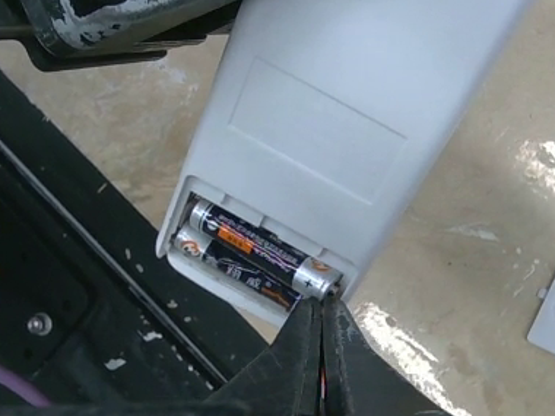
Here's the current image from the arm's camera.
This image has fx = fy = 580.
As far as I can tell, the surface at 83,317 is 13.4 inches from the camera.
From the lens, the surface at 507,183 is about 10.8 inches away.
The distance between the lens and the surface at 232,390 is 3.4 inches.
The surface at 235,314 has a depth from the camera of 12.6 inches.
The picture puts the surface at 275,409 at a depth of 3.0 inches.
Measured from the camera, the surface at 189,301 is 13.0 inches away.
